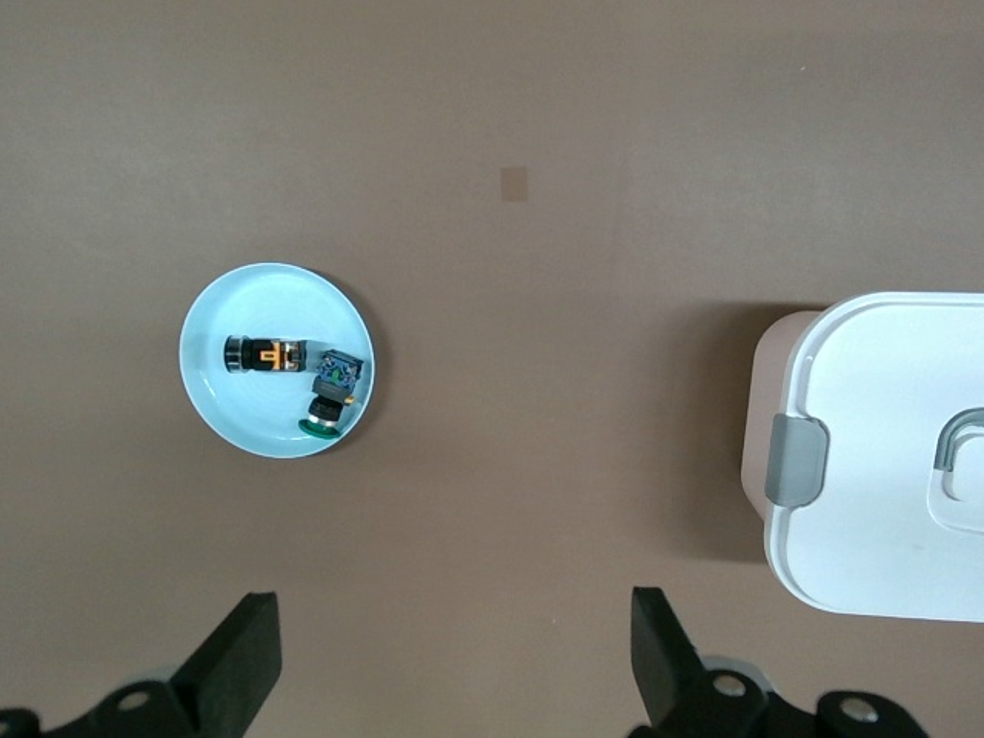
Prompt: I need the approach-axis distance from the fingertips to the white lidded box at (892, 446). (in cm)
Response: 24.4 centimetres

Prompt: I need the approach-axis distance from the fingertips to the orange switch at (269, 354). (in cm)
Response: 37.1 centimetres

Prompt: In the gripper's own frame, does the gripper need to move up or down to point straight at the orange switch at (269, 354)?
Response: Up

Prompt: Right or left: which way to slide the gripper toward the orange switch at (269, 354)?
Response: Left

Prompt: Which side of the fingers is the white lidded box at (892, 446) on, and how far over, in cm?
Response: Right 28.3 centimetres

